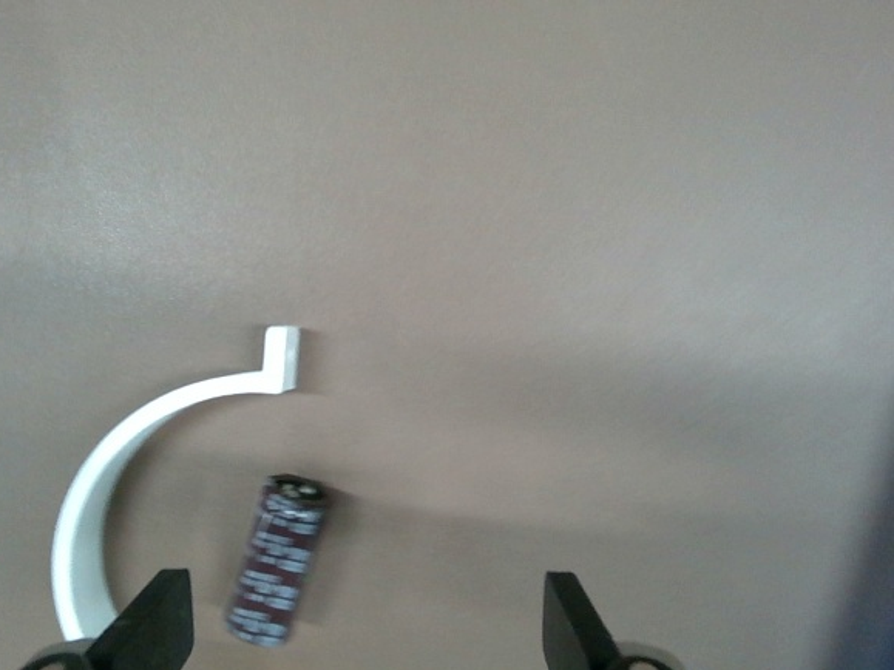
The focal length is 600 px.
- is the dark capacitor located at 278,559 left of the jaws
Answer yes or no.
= yes
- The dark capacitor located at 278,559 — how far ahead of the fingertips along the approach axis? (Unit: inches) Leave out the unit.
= 2.5
